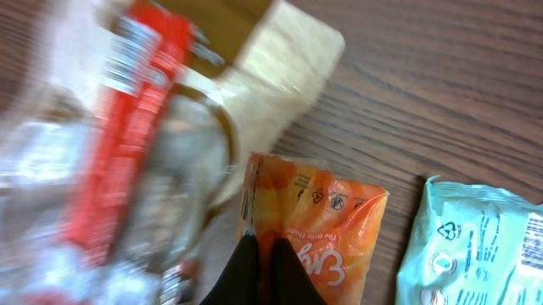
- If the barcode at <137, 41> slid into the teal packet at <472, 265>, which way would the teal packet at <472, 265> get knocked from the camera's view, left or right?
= right
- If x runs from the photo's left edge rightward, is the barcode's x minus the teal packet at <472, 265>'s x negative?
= yes
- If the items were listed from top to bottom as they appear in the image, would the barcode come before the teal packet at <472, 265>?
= yes
